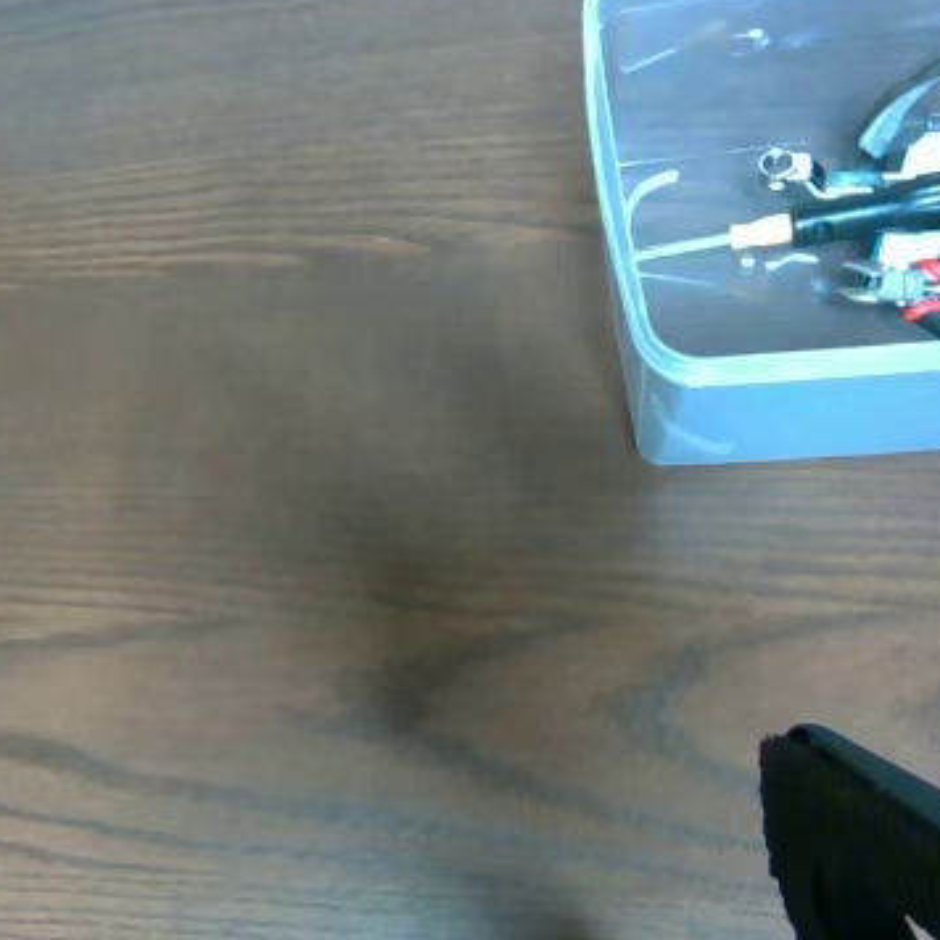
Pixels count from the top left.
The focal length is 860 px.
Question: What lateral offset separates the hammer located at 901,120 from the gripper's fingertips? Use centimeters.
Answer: right: 22.7 centimeters

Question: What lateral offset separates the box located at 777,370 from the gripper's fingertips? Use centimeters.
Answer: right: 12.6 centimeters

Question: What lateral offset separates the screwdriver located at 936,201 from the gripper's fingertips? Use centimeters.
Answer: right: 22.6 centimeters

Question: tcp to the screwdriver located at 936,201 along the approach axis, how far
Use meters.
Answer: approximately 0.270 meters

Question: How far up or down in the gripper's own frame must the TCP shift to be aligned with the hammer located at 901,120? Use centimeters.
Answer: up: 4.6 centimeters

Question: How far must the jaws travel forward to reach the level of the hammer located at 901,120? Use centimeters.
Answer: approximately 30.9 centimeters

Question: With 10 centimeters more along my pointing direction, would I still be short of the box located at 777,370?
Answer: yes

